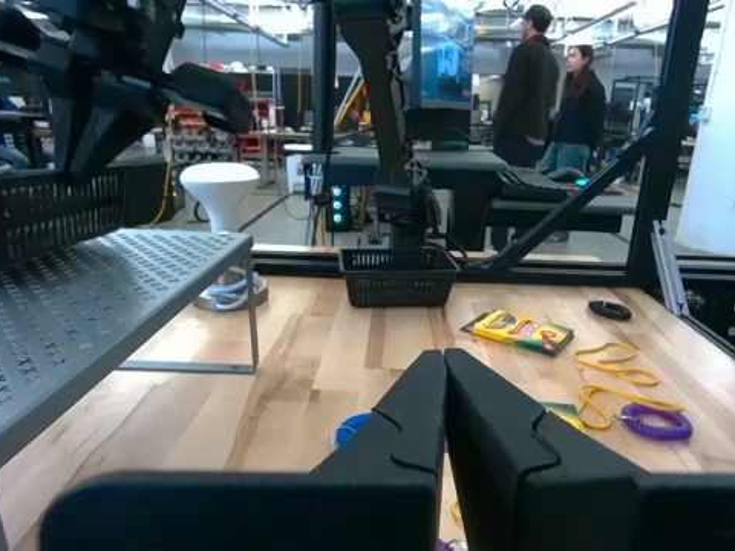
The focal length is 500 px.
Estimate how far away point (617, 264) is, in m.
0.817
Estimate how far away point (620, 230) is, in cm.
107.0
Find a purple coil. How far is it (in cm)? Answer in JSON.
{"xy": [659, 433], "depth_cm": 40.4}
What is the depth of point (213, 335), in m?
0.569
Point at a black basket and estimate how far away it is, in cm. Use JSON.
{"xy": [397, 276], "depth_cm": 64.7}
